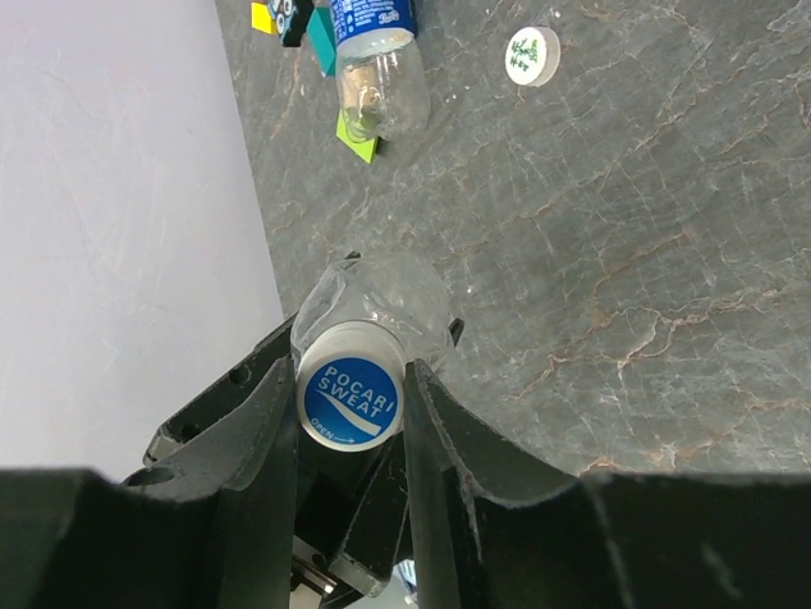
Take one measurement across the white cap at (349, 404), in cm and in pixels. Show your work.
True size ~ 3.6 cm
Opposite edges: (347, 452), (353, 320)
Size in pixels = sqrt((353 - 347)**2 + (452 - 320)**2) = 132 px
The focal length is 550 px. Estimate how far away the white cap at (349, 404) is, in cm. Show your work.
Distance = focal length * true size / size in pixels = 550 * 3.6 / 132 = 15.0 cm
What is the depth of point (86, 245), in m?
0.685
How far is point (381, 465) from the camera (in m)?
0.225
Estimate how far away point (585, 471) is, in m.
0.337
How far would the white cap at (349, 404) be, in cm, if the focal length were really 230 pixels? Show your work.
Distance = focal length * true size / size in pixels = 230 * 3.6 / 132 = 6.3 cm
